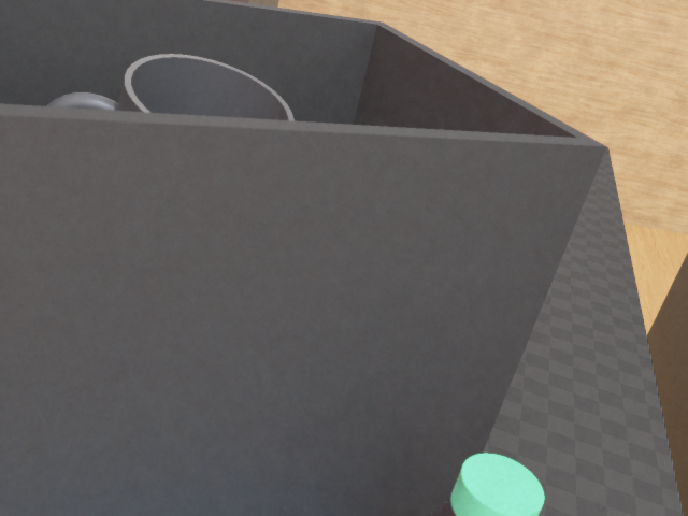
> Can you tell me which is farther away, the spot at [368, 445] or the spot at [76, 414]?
The spot at [368, 445].
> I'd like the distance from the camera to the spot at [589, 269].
781 mm.
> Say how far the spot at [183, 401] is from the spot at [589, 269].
577 mm.
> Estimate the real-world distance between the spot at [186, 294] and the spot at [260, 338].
40 mm.
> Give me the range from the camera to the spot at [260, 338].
299 mm.
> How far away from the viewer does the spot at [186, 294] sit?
272 mm.
